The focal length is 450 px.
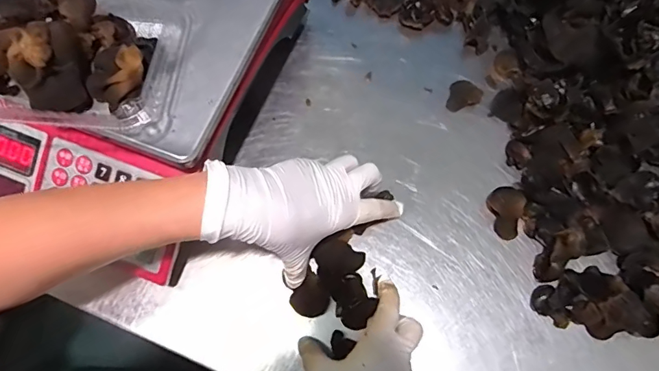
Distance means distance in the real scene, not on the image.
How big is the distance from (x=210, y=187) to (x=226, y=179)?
1.2 centimetres

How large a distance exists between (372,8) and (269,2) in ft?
0.57

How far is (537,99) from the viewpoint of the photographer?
0.44 meters

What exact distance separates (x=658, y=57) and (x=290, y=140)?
0.35m

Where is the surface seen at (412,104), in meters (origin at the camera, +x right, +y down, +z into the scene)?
(0.089, -0.086, 0.476)

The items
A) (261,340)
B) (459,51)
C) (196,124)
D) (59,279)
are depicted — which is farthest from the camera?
(261,340)

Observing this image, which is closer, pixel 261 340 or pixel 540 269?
pixel 540 269

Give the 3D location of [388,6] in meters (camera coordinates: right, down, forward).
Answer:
(0.066, -0.201, 0.503)

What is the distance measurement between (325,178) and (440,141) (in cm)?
16.1

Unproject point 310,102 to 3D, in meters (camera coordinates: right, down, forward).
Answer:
(-0.020, -0.087, 0.472)

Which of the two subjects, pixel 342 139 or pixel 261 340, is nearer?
pixel 342 139

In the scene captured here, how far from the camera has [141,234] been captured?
0.30m

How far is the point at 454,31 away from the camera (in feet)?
1.70

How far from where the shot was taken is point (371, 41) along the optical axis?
0.51 m

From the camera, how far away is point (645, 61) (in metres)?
0.41

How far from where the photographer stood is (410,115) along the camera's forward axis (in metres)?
0.47

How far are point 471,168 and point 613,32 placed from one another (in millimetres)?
176

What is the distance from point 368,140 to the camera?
1.508 ft

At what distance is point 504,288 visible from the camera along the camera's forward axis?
0.41 metres

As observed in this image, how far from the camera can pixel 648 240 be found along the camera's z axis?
1.357 feet

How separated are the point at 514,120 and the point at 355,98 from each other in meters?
0.17

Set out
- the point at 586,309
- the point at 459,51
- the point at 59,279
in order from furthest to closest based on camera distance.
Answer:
1. the point at 459,51
2. the point at 586,309
3. the point at 59,279

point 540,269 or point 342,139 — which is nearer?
point 540,269
